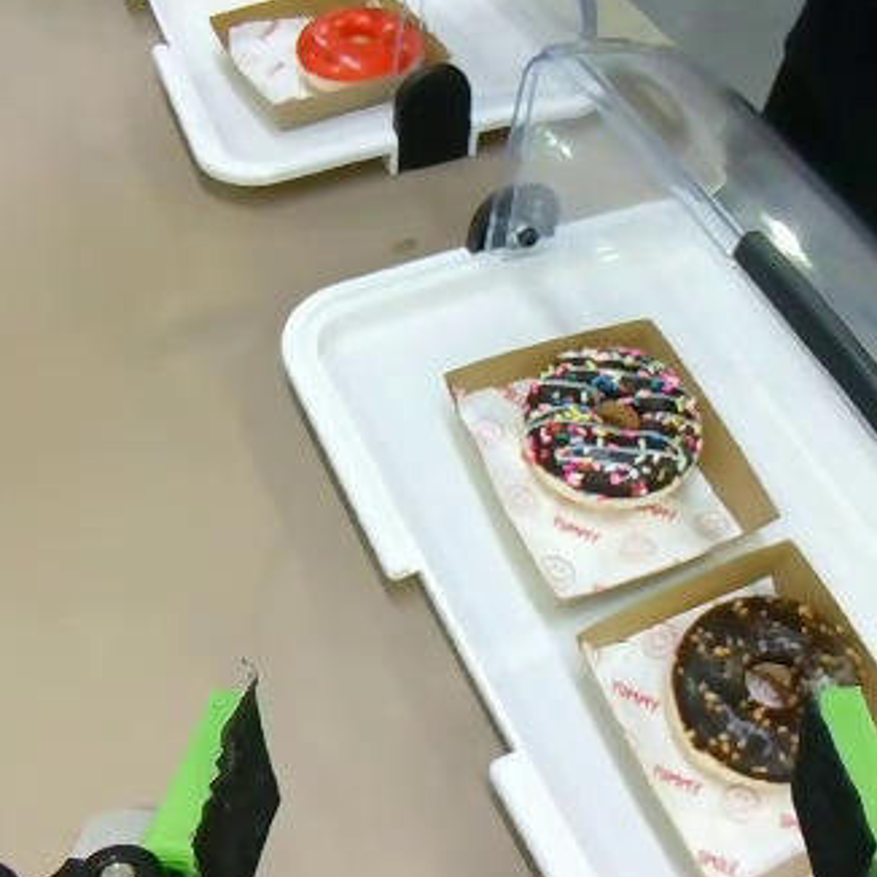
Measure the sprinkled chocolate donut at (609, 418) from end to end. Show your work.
Actual size ~ 9.1 cm
Edge pixels: (525, 427), (700, 427)
Apparent size = 700 - 525 = 175 px
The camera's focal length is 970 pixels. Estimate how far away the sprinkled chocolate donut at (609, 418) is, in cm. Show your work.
Depth = focal length * actual size / apparent size = 970 * 9.1 / 175 = 50.4 cm
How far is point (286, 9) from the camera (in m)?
0.694
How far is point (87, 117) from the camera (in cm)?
64.4
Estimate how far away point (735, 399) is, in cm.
55.4
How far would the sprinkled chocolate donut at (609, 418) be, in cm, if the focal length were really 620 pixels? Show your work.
Depth = focal length * actual size / apparent size = 620 * 9.1 / 175 = 32.2 cm
